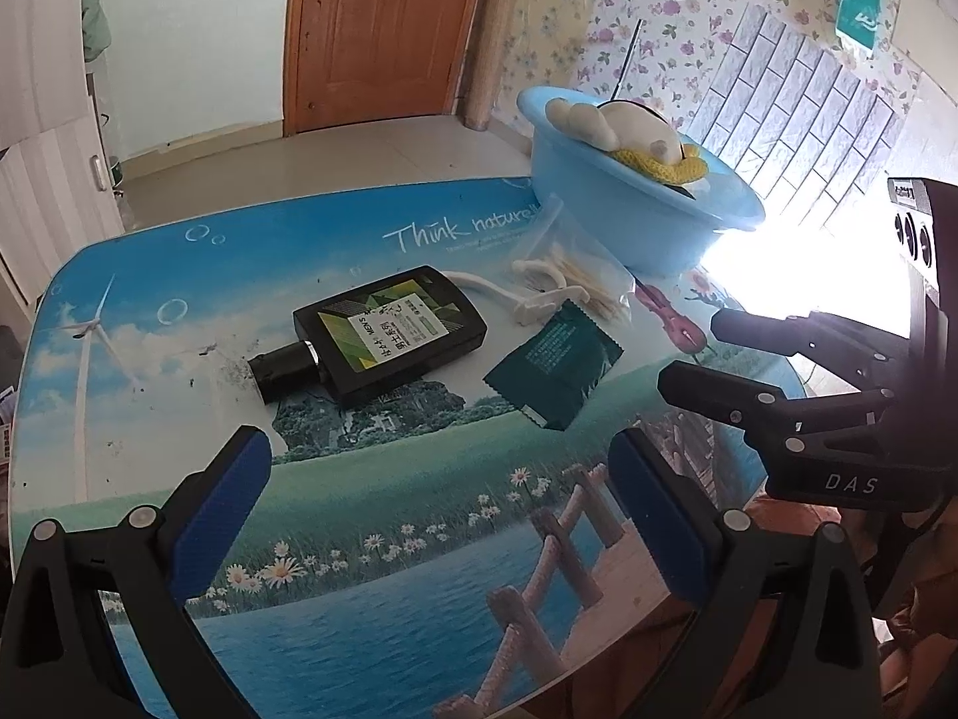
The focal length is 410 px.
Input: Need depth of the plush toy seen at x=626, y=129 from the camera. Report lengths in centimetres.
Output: 22.8 centimetres.
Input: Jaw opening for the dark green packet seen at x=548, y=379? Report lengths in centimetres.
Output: 4.7 centimetres.
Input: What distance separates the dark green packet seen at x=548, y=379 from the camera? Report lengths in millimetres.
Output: 217 millimetres.
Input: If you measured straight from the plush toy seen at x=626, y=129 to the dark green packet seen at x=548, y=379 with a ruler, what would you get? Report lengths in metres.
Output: 0.169 metres.
